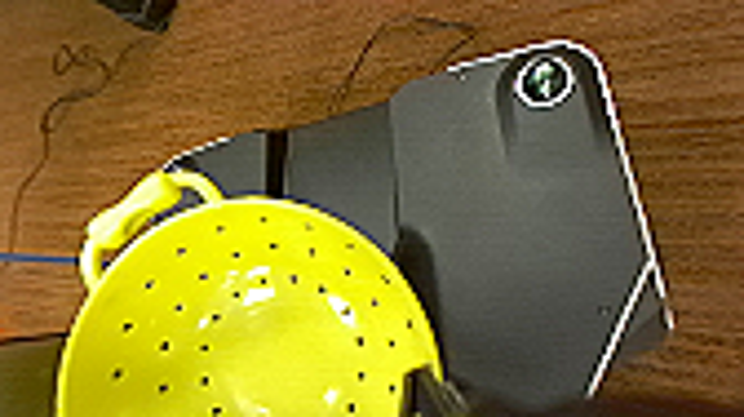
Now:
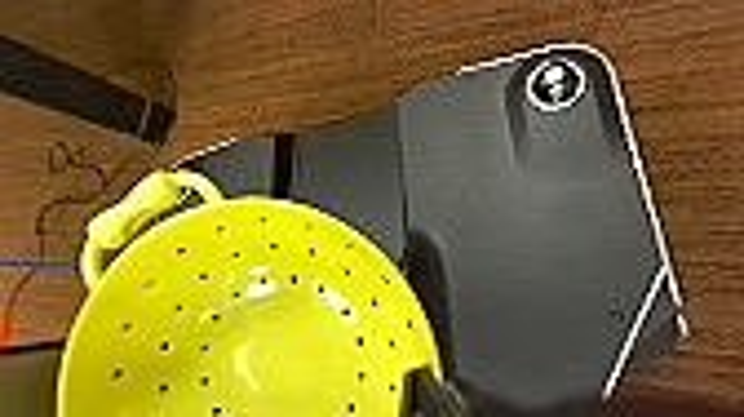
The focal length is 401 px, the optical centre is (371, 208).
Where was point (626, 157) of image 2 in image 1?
[613, 153]
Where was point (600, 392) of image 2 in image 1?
[586, 387]
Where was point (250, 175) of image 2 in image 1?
[244, 171]
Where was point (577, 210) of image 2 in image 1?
[566, 206]
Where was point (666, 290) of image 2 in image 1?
[653, 285]
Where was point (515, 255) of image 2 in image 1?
[505, 250]
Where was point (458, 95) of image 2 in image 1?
[449, 91]
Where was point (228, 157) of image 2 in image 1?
[223, 153]
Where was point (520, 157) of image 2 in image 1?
[509, 153]
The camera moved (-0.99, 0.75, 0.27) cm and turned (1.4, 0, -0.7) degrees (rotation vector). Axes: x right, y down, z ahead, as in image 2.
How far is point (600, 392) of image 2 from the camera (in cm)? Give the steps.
Match in image 1: (586, 387)
Lens distortion: small
With the camera's turn undone = (586, 387) rotated by (-1.4, 0, 0.7) degrees = (586, 402)
Disparity in x = 586 - 600 = -14 px
Pixels from centre = 586 - 371 = 215 px
Depth = (focal length * move right - pixels from centre * move ahead) / disparity = (401 * (-0.99) - 215 * 0.27) / (-14) = (-396.99 - 58.05) / (-14) = -455.04 / (-14) = 32.5 cm
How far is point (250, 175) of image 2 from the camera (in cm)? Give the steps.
Match in image 1: (244, 171)
Lens distortion: small
With the camera's turn undone = (244, 171) rotated by (-1.4, 0, 0.7) degrees = (245, 179)
Disparity in x = 245 - 250 = -5 px, too small to triangulate
Depth ~ 58.0 cm
